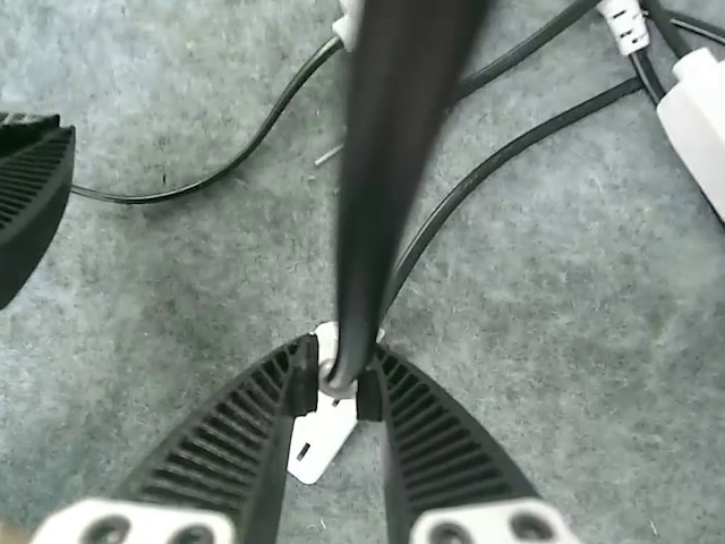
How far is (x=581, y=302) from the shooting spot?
0.593 feet

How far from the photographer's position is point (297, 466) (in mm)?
175

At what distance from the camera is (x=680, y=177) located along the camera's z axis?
0.180 meters

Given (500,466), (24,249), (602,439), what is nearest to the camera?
(500,466)

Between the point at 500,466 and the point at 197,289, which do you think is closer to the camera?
the point at 500,466

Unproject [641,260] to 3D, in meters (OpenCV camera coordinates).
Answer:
(0.094, -0.004, 0.179)

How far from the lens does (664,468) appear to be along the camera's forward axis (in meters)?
0.174

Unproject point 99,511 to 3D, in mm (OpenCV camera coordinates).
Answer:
(-39, 34, 73)

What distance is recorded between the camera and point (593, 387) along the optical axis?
0.585 feet

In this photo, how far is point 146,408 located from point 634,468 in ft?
0.588

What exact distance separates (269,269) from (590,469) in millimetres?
136

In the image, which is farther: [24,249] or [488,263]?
[488,263]

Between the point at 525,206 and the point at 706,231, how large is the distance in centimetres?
6.1

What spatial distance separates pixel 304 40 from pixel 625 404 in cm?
18.0

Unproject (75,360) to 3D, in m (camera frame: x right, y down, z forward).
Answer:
(-0.118, 0.035, 0.203)

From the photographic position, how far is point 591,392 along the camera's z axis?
17.8 cm

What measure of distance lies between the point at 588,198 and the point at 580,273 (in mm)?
27

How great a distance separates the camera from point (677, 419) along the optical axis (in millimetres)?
174

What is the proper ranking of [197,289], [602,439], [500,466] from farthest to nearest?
1. [197,289]
2. [602,439]
3. [500,466]

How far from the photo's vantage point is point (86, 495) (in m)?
0.198

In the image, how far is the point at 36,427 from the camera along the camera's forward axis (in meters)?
0.203

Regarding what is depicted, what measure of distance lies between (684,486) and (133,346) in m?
0.206
